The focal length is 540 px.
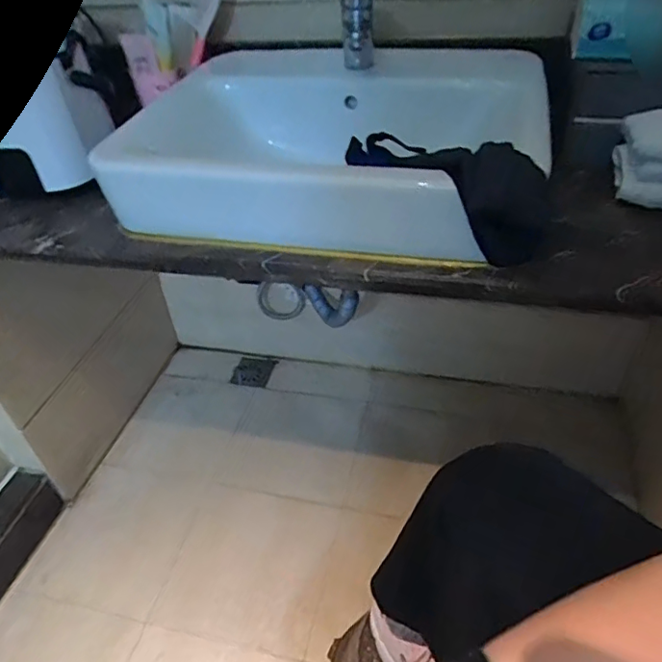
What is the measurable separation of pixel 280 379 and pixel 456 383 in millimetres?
431

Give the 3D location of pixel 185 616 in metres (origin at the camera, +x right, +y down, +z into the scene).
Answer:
(-0.255, 0.499, 0.951)

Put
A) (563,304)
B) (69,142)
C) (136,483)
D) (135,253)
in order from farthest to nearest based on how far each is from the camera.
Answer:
(136,483) → (69,142) → (135,253) → (563,304)

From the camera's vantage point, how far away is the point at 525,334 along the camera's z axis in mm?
1134

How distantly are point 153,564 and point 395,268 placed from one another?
0.799 m

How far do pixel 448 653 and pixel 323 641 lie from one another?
390 mm

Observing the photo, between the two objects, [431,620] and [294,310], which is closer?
[431,620]

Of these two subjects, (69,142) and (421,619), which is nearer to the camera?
(421,619)

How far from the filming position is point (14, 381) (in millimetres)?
942

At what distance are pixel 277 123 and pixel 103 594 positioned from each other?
34.76 inches

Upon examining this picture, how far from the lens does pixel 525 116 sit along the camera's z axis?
0.694 m

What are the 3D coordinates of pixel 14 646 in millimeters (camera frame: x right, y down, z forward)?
(-540, 539, 930)

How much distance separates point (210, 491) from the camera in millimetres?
1130

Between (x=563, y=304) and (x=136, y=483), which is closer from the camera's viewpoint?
(x=563, y=304)

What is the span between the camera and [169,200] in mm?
668

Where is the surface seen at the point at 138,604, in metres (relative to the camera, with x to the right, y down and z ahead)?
(-0.350, 0.497, 0.988)

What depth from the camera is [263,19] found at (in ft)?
2.850

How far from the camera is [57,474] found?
3.615 feet

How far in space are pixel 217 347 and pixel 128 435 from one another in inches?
11.90

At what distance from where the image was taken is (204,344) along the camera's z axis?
4.668 feet

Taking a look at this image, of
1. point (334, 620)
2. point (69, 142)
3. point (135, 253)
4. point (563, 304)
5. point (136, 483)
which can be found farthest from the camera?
point (136, 483)

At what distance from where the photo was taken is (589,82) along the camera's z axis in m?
0.562

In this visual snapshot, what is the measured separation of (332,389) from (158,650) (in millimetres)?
628
